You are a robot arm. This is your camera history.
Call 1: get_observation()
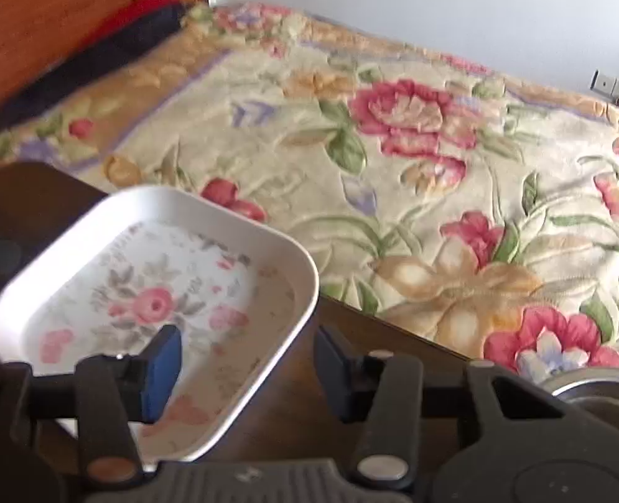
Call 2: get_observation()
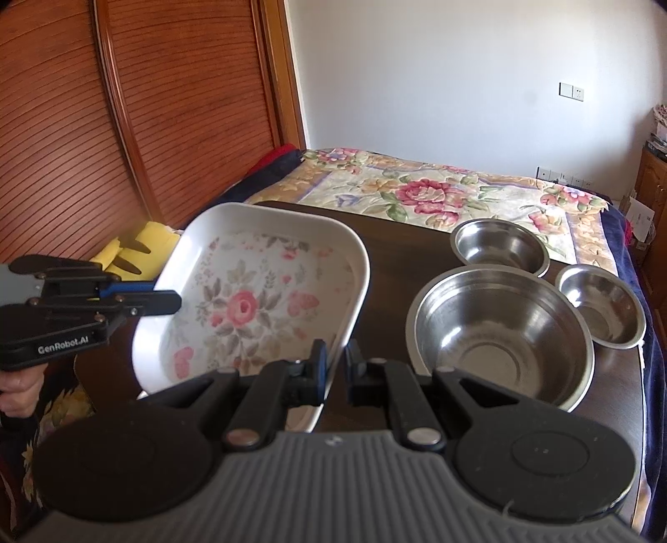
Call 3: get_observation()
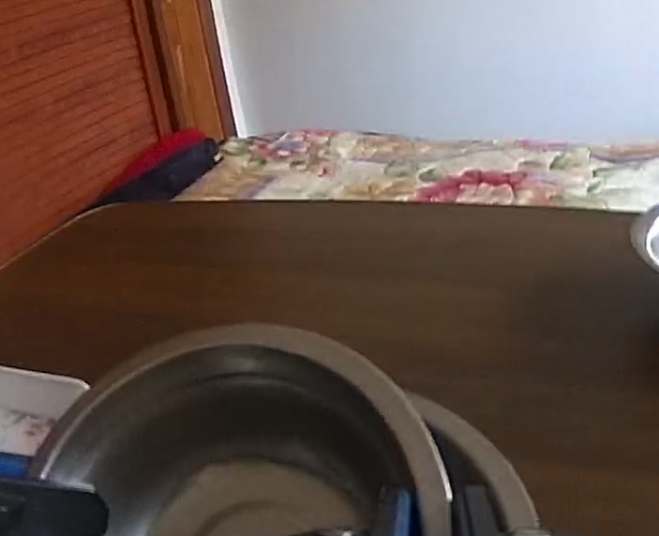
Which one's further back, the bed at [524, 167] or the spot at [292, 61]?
spot at [292, 61]

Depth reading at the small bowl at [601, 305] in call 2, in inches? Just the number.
10.8

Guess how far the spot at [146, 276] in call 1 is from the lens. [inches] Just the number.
9.6

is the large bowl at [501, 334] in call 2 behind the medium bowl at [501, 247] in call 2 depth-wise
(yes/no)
No

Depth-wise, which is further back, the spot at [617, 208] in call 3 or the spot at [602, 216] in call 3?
spot at [617, 208] in call 3

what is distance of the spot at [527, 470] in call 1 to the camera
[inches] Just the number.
2.2

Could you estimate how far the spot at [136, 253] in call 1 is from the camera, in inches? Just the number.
10.0

